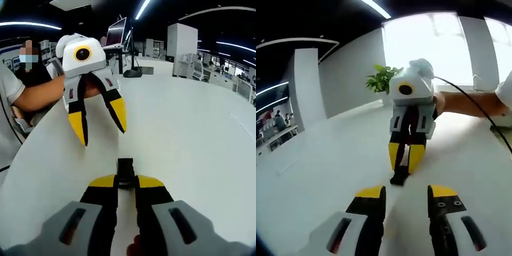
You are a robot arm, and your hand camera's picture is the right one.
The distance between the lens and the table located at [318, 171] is 0.218 meters.
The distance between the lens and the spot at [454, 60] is 1.530 meters.
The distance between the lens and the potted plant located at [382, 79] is 0.819 meters.
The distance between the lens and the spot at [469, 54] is 1.310 meters.
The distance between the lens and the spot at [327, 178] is 0.190 meters.
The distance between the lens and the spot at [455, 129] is 0.275 meters.
